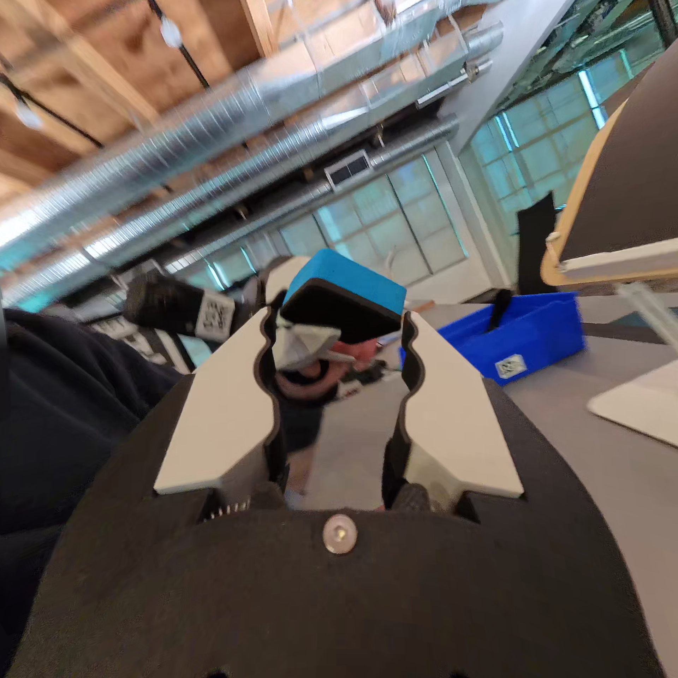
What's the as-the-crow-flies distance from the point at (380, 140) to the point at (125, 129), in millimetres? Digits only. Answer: 3395
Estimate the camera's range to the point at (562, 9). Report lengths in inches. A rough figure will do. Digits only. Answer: 97
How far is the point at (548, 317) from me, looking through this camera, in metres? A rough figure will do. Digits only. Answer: 0.47
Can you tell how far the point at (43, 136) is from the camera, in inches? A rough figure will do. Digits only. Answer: 99
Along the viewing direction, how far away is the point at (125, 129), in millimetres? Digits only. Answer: 2802
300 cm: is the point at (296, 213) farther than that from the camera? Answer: Yes.
